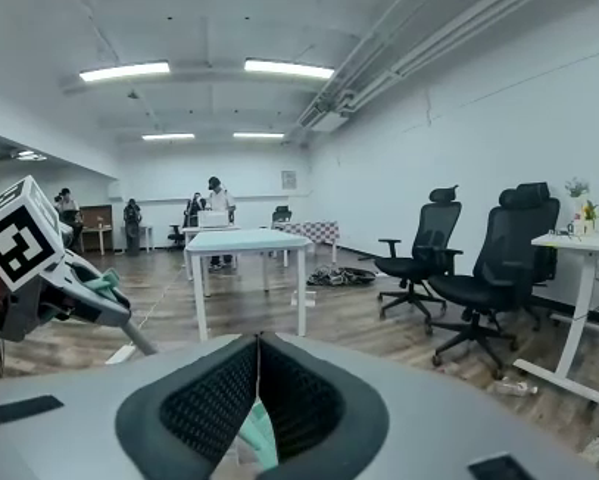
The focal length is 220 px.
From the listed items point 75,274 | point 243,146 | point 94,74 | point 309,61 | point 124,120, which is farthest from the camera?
point 243,146

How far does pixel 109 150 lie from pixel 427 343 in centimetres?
684.9

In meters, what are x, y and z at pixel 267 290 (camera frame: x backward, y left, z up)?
(-2.666, 0.384, -0.623)

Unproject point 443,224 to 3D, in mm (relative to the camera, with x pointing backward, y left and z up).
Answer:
(-1914, -1323, 123)

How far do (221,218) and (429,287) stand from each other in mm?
2820

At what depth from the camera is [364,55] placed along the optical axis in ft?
9.249

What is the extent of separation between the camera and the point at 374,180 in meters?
3.983

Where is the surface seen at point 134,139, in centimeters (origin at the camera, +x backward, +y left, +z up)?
(-458.5, 434.8, 270.1)

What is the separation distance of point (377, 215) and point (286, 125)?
3230 millimetres

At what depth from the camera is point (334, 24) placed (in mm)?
2370

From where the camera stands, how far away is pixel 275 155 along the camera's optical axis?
5.880 meters

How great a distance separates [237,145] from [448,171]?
16.162 ft

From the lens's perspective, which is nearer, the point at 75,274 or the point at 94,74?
the point at 75,274

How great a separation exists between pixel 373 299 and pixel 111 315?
2.394 m

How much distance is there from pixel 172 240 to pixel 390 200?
16.996ft

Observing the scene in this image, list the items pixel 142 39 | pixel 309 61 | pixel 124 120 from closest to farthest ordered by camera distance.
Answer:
pixel 142 39
pixel 309 61
pixel 124 120

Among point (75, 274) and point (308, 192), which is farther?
point (308, 192)

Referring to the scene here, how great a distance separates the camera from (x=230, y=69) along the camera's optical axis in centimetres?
296.3

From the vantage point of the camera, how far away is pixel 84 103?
8.999 feet

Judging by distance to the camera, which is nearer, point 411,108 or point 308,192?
point 411,108

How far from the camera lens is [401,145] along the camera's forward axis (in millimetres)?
3292

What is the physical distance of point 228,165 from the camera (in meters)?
5.512

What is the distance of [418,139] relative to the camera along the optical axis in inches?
116.14
